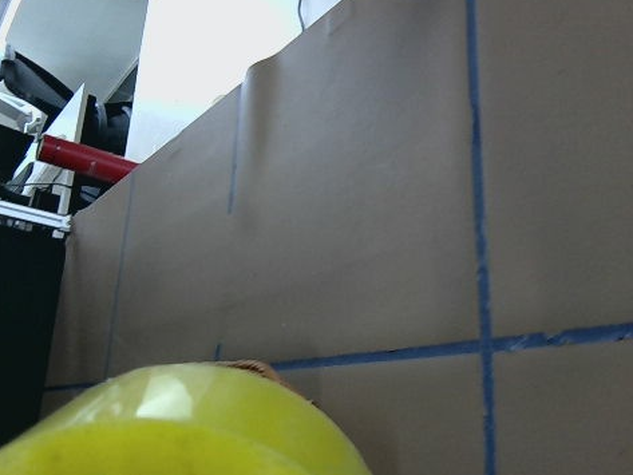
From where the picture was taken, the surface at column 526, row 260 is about 42.5 cm away.
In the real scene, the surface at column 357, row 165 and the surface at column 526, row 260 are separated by 22.7 cm, point to point.
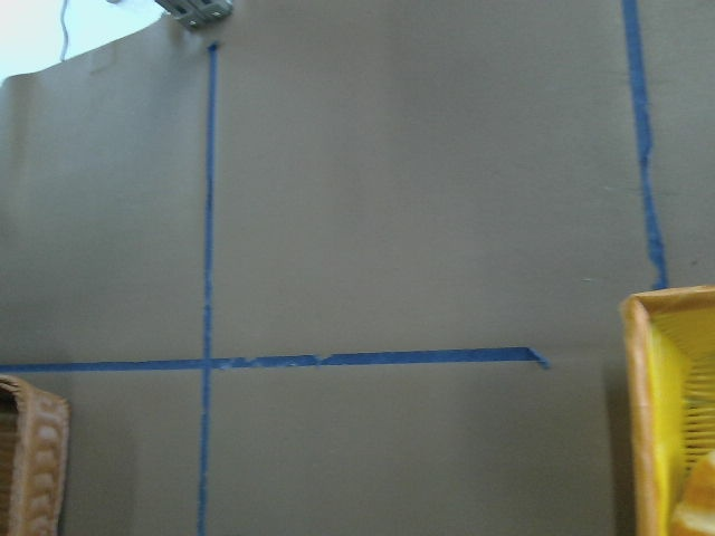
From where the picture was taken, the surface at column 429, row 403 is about 41.3 cm away.
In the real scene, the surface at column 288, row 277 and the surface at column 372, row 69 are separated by 20.9 cm, point to point.
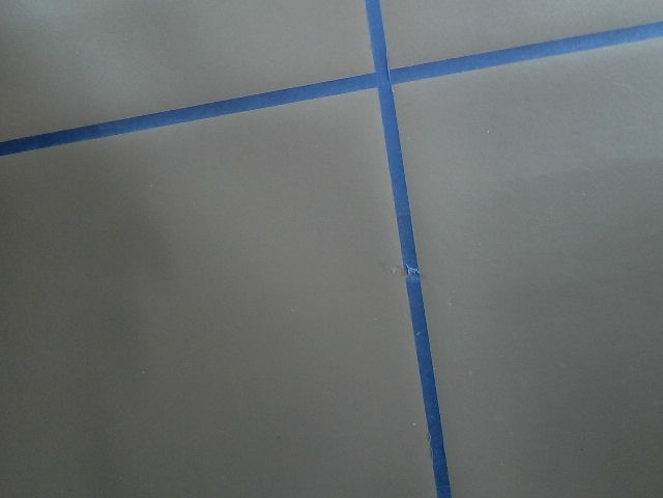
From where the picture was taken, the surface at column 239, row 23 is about 33.5 cm away.
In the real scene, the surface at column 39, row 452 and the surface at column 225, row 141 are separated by 27.8 cm, point to point.
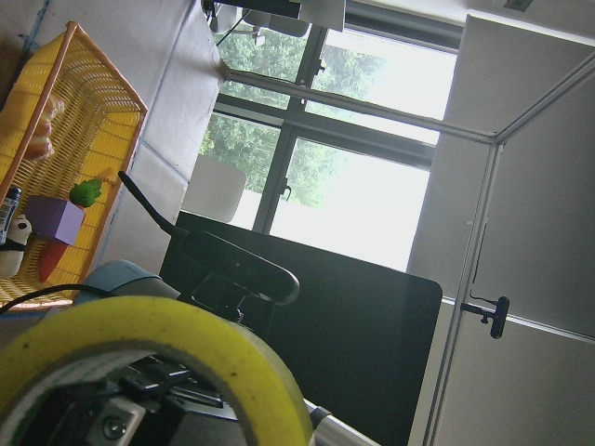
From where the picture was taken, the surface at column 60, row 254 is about 74.8 cm away.
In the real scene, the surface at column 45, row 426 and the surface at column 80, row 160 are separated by 70.8 cm, point to point.
